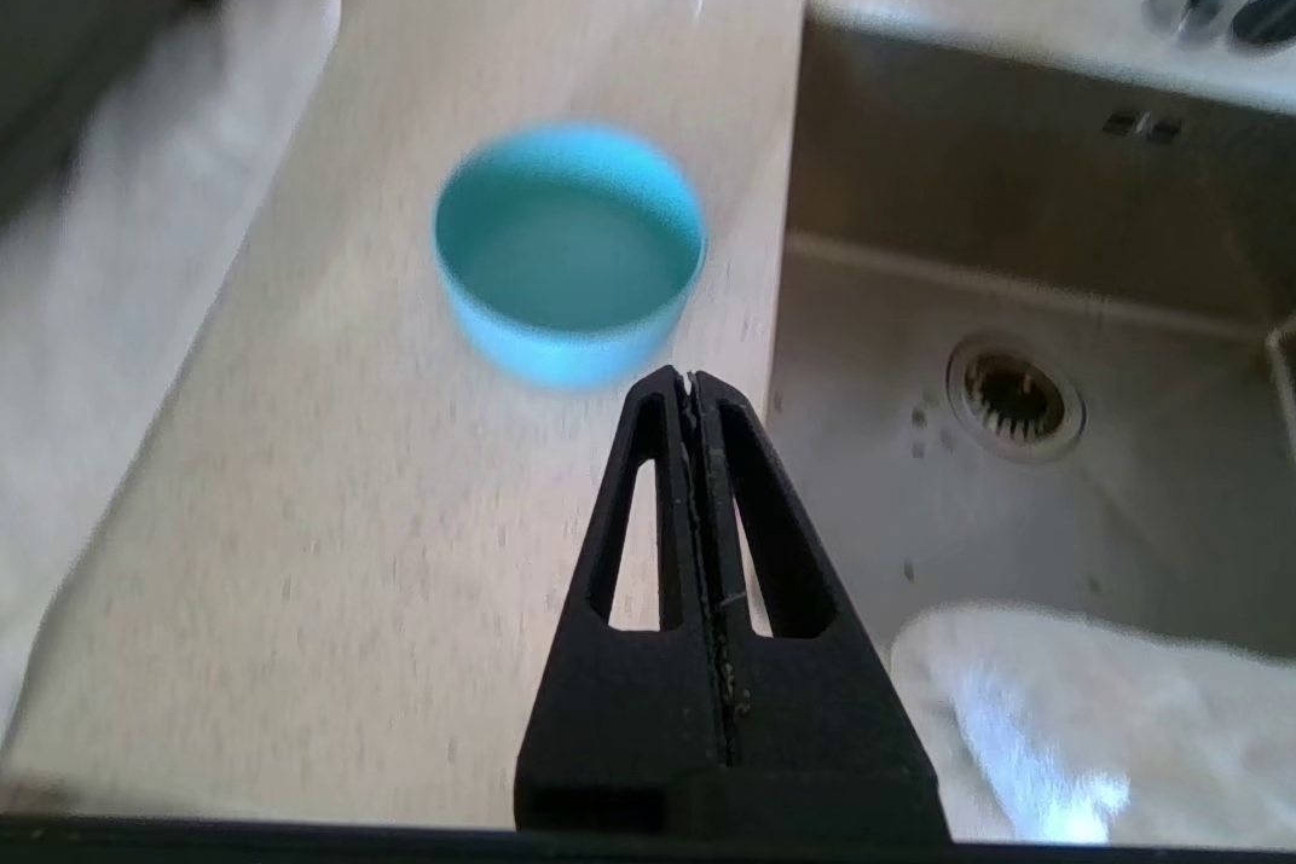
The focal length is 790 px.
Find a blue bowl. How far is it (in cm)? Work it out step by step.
Position in the image: (568, 231)
Opposite edges: (542, 127), (605, 382)
Size in pixels = √((605 - 542)² + (382 - 127)²) = 263 px
Real size ≈ 12.0 cm
Distance from the camera = focal length · real size / size in pixels = 790 · 12.0 / 263 = 36.0 cm
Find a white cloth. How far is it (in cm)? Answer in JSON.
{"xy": [5, 366], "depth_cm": 32.0}
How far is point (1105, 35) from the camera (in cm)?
46.4
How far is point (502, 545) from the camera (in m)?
0.312
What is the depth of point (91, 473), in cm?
30.4
